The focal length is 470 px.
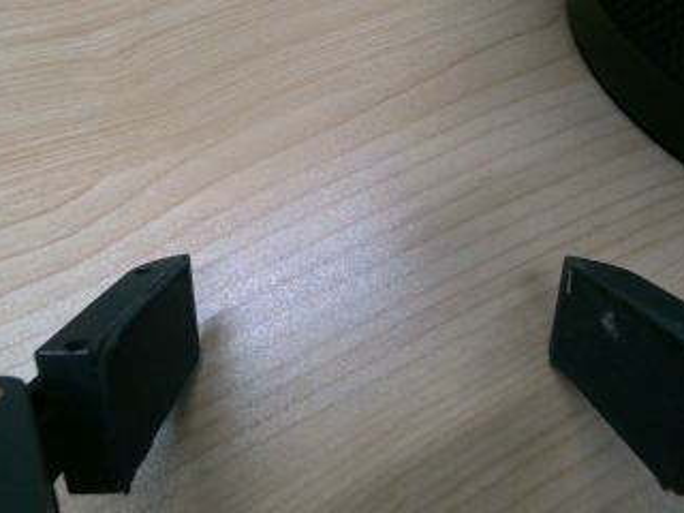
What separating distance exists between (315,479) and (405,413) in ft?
0.074

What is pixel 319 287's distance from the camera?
0.362ft

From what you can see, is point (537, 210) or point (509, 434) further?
point (537, 210)

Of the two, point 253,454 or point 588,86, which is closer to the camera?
point 253,454

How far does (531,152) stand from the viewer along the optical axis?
0.431 feet

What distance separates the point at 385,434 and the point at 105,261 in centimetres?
7.7

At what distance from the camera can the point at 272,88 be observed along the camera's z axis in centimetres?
14.0

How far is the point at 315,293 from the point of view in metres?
0.110

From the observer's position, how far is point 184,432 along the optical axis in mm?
94

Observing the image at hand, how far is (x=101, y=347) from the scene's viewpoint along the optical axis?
0.061 m

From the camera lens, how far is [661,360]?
6.7cm

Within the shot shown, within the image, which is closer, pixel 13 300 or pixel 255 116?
pixel 13 300

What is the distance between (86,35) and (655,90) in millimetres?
173

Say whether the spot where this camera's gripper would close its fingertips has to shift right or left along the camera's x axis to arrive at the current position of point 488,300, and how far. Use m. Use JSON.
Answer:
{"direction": "right", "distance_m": 0.028}

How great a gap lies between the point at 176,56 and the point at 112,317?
109 millimetres

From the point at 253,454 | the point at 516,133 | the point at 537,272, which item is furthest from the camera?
the point at 516,133

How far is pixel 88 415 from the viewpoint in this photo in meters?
0.062

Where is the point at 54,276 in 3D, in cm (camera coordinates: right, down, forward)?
(-6.9, 0.5, 11.0)

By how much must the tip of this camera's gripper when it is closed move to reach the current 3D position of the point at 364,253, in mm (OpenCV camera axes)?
(-1, -8, 1)

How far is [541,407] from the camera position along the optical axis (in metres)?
0.100

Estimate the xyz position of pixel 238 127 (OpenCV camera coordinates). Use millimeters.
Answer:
(-30, -37, 133)

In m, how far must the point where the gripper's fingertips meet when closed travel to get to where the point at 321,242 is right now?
0.016

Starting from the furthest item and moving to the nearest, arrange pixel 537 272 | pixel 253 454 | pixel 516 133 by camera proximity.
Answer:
pixel 516 133 → pixel 537 272 → pixel 253 454

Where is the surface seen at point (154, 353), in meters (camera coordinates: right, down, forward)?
(-0.030, 0.016, 0.073)

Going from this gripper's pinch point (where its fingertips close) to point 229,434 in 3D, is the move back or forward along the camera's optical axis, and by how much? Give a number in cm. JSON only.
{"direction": "back", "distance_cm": 1.9}

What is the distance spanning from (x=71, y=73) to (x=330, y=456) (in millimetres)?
135
